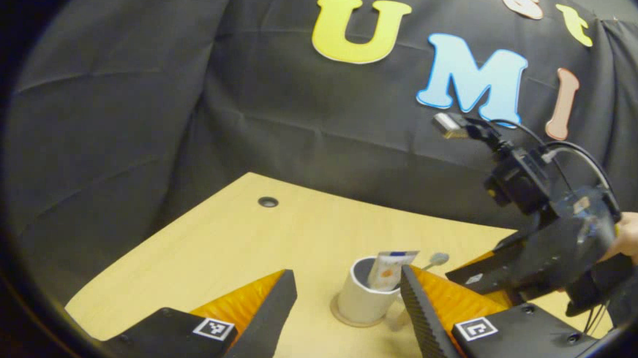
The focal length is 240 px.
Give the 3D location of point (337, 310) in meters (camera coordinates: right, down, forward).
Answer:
(0.020, 0.228, 0.302)

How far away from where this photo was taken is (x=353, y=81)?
799mm

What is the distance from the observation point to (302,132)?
0.874 meters

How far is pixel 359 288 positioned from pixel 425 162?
0.653 m

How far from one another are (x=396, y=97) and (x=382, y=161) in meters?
0.277

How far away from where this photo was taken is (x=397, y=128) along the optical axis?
2.574ft

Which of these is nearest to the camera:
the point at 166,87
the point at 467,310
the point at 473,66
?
the point at 467,310

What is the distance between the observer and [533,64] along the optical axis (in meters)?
0.535

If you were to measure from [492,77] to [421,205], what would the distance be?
66.0cm

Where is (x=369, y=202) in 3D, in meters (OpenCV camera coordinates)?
(0.190, 0.101, 0.856)

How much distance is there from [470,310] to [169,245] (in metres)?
0.473

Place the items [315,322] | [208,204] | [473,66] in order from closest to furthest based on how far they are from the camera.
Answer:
[315,322] < [208,204] < [473,66]

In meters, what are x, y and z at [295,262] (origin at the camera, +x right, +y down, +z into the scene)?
(-0.048, 0.175, 0.403)

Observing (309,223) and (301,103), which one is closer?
(309,223)

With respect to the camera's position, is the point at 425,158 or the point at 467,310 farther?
the point at 425,158

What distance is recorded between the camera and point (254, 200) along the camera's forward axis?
61.3 cm

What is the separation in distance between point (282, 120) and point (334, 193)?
1.263 feet

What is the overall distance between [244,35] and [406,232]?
3.855 feet

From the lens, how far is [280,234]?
19.17 inches

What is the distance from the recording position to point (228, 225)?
0.475 meters

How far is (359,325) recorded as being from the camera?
0.894 feet

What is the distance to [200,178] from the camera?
1036mm

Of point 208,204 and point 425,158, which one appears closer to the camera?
point 208,204
